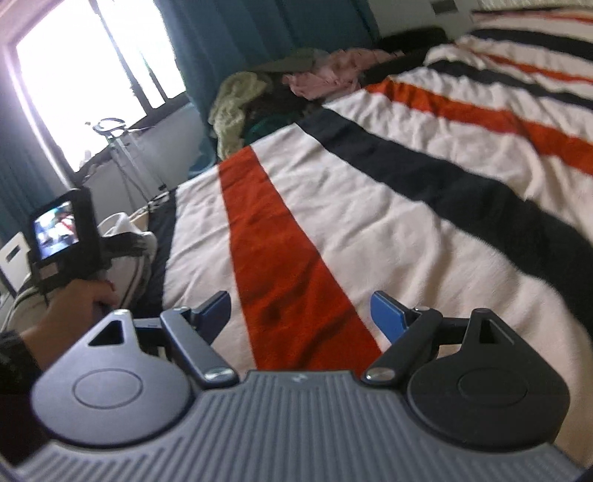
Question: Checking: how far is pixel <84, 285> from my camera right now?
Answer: ~8.9 inches

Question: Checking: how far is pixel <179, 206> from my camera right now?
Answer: ~22.1 inches

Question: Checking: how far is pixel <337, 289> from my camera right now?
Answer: ~8.6 inches

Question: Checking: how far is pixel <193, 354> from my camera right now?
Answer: ~2.5 inches

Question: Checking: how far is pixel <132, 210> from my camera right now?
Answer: ~61.9 inches

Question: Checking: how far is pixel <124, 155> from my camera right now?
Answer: ~55.3 inches

